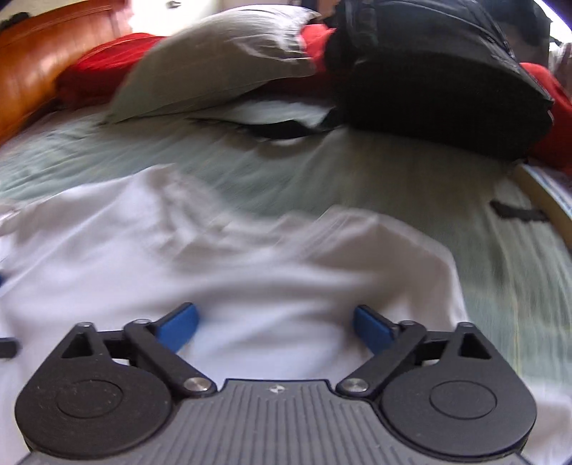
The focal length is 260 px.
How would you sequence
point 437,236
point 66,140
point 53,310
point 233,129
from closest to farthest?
point 53,310
point 437,236
point 233,129
point 66,140

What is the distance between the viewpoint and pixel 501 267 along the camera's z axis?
0.16m

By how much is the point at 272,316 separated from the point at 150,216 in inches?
5.41

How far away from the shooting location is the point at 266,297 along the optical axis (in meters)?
0.15

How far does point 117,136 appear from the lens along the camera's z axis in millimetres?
382

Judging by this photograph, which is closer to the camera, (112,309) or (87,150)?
(112,309)

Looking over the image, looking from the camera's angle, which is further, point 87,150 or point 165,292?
point 87,150

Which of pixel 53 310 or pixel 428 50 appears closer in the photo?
pixel 53 310

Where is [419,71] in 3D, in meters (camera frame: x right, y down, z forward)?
(0.153, -0.188, 0.211)

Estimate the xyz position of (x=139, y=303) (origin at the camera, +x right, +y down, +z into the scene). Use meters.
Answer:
(-0.085, 0.036, 0.147)

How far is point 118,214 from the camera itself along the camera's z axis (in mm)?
203

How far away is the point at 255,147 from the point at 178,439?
29.7 cm

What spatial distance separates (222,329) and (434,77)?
313 mm

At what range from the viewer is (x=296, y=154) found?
281 mm

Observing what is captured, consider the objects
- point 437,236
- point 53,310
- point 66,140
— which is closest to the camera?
point 53,310

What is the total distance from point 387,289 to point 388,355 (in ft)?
0.27

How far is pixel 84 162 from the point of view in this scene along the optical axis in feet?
1.05

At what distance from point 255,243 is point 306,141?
185mm

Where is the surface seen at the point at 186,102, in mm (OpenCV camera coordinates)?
(-159, -255, 406)

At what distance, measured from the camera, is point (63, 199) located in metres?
0.21

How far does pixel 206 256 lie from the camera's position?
0.565 ft

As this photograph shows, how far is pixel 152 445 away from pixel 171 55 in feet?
1.88

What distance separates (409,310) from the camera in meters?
0.13
